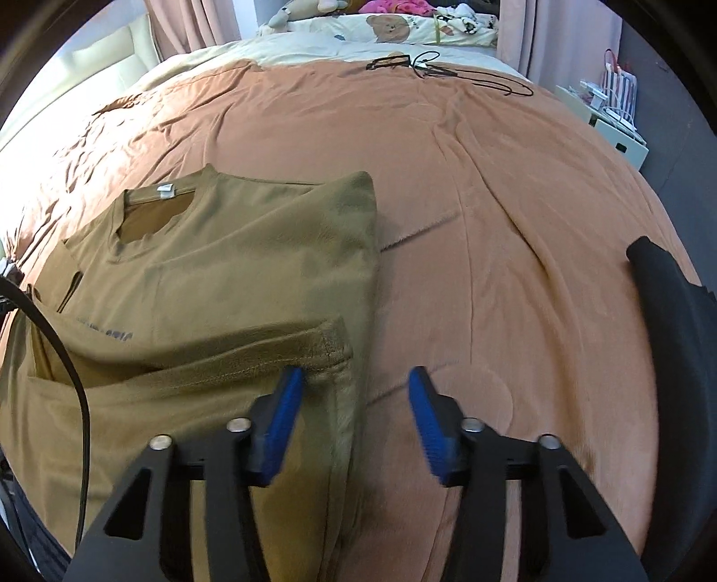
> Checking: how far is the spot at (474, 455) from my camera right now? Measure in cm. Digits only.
6.5
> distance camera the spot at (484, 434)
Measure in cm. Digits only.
7.4
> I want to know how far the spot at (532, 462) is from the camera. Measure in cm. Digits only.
6.2
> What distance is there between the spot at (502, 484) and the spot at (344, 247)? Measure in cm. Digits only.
15.0
